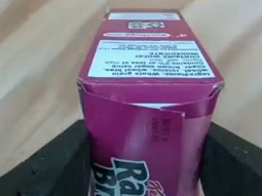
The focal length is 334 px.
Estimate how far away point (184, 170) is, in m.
0.093
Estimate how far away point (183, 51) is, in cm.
11.5
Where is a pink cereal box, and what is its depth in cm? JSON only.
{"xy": [147, 129], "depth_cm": 8.9}
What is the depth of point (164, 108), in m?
0.087
